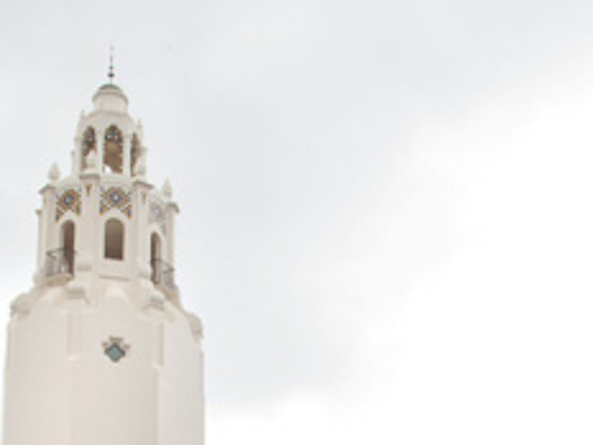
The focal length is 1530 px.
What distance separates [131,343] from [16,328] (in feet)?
11.7

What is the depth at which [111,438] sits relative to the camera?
40641 millimetres

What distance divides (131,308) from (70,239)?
3.51 metres

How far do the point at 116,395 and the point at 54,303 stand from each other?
3.26 m

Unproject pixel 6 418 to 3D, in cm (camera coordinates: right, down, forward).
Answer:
(-796, 536, 4172)

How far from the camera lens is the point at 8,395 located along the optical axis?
42195mm

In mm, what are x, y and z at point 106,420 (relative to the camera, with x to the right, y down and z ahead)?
(-5109, 5313, 40833)

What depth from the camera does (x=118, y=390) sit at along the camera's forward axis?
4141 cm

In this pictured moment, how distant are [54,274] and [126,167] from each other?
420cm

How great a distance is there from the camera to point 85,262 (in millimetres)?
42948

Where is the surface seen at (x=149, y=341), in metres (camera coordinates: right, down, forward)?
(-4.08, 3.30, 42.32)

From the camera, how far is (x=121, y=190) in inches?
1748

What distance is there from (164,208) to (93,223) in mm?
2771

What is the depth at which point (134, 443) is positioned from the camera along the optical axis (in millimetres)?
40806

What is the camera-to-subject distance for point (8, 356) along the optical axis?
42897 millimetres

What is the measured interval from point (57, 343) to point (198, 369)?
441 cm

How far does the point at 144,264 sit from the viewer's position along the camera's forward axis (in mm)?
43476

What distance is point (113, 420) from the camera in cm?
4093
